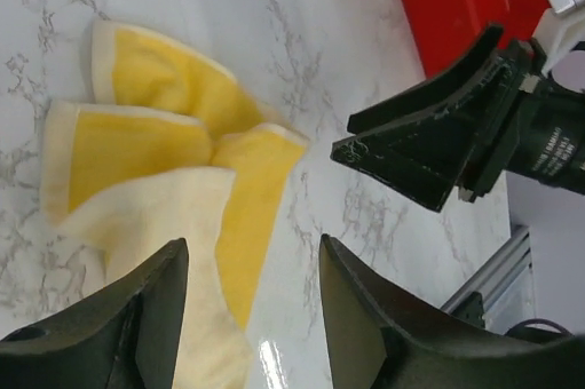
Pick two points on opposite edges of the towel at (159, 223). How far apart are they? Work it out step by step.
True size ≈ 17.1 cm
Edges: (41, 194), (266, 250)
Size in the image = sqrt((266 - 41)^2 + (250 - 194)^2) = 232 px
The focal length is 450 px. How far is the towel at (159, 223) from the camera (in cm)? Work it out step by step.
Distance from the camera = focal length * true size / size in the image = 450 * 17.1 / 232 = 33.2 cm
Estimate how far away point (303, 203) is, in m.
0.415
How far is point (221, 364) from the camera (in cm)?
30.2
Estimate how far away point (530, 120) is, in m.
0.248
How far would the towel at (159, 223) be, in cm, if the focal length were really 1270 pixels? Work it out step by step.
Distance from the camera = focal length * true size / size in the image = 1270 * 17.1 / 232 = 93.6 cm
